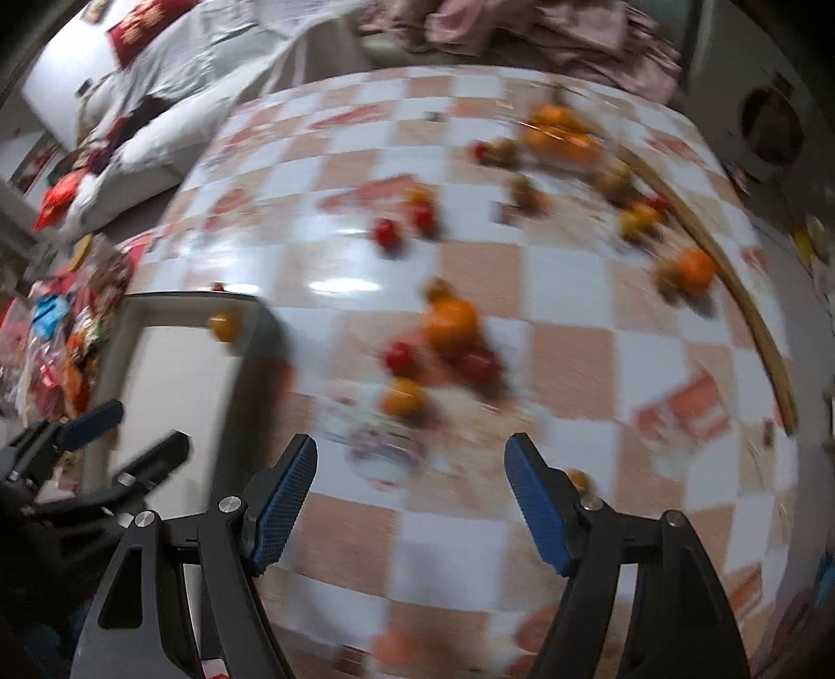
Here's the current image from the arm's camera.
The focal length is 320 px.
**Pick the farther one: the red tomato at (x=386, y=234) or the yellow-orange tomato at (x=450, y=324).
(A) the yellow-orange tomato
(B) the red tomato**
B

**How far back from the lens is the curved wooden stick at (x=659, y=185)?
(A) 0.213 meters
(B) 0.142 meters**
A

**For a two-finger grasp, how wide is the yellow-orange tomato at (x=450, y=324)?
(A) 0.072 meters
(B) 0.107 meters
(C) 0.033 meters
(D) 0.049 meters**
C

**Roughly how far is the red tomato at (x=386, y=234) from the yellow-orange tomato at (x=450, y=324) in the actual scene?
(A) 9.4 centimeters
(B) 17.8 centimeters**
A

